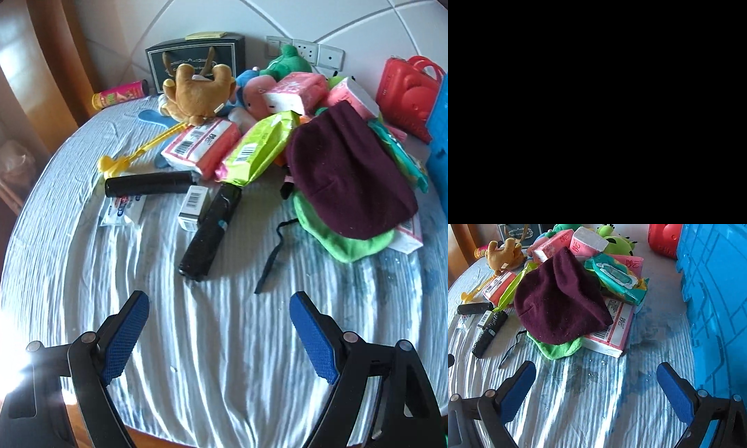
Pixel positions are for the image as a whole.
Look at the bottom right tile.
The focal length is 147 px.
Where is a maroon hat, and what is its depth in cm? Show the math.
Location: (560, 302)
Edges: (527, 330), (596, 278)
Apparent size = sqrt((596 - 527)**2 + (330 - 278)**2) = 86 px
Real size ~ 17.8 cm
Distance = focal length * real size / apparent size = 147 * 17.8 / 86 = 30.4 cm
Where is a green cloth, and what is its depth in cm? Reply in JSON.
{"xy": [557, 349], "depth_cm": 30.2}
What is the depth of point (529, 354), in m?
0.308
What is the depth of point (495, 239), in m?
0.674
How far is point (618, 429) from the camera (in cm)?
21.5
